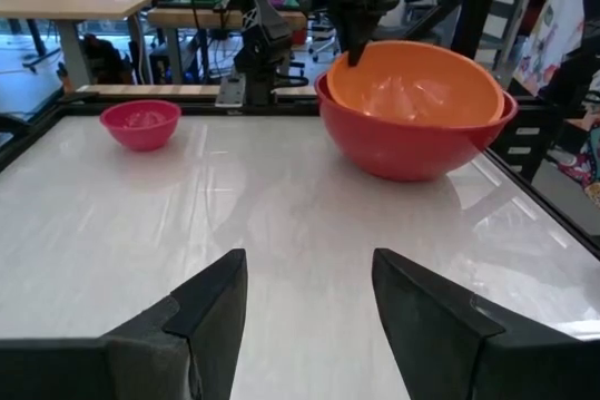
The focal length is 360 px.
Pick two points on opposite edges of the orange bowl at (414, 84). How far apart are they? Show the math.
Real size ≈ 22.3 cm
Opposite edges: (328, 76), (501, 90)
Apparent size = √((501 − 328)² + (90 − 76)²) = 174 px
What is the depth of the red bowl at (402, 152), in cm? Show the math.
Real size ≈ 19.5 cm
Opposite edges: (325, 124), (492, 140)
Apparent size = √((492 − 325)² + (140 − 124)²) = 168 px
Distance = focal length × real size / apparent size = 360 × 19.5 / 168 = 41.8 cm
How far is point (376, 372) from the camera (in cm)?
26.9
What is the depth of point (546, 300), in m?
0.33
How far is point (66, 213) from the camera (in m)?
0.42
